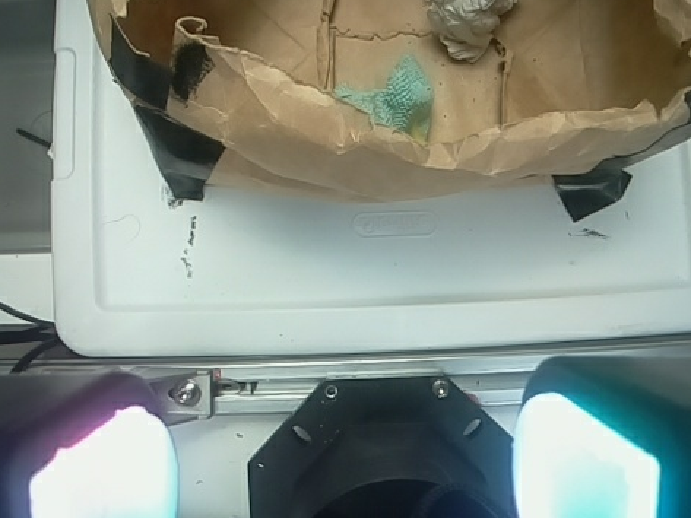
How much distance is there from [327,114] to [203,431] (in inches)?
8.36

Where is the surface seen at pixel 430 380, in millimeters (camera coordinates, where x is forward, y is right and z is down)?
(266, 46, 66)

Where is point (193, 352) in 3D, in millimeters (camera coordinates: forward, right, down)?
(286, -90, 56)

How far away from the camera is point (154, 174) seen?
0.286 meters

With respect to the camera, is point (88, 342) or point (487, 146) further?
point (88, 342)

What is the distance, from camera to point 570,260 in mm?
290

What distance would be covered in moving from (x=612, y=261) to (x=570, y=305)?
0.038 m

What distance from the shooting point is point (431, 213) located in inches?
11.37

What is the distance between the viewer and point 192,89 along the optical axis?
165 mm

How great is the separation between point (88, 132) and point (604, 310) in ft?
1.089

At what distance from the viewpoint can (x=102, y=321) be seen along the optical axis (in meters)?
0.285

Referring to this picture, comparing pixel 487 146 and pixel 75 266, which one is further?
pixel 75 266

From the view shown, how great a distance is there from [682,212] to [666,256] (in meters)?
0.029

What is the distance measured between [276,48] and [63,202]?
0.162 meters

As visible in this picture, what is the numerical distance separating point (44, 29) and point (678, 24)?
1.175 feet

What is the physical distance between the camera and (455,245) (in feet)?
0.948

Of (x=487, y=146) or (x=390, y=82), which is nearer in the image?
(x=487, y=146)

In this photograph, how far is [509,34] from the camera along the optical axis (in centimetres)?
28.7

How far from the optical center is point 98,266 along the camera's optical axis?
285mm

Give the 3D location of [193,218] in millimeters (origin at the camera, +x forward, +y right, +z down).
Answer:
(286, -92, -24)

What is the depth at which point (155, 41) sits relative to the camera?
18.3 centimetres
